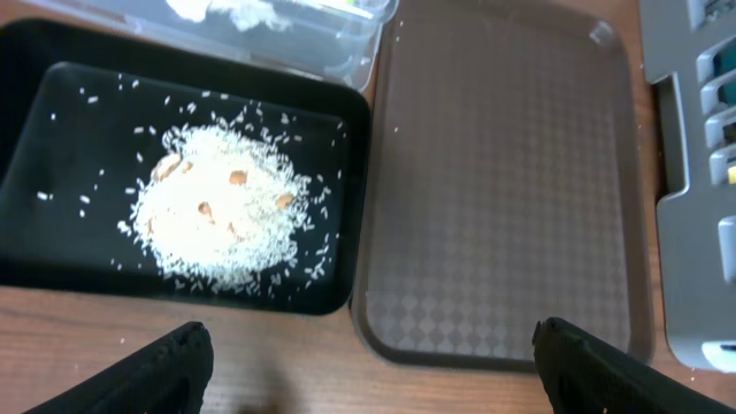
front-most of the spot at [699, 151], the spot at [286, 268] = spot at [286, 268]
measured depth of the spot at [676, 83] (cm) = 42.1
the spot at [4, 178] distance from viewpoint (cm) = 26.7
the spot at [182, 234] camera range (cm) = 28.7
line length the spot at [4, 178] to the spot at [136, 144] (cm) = 8.8
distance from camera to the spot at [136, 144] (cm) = 29.5
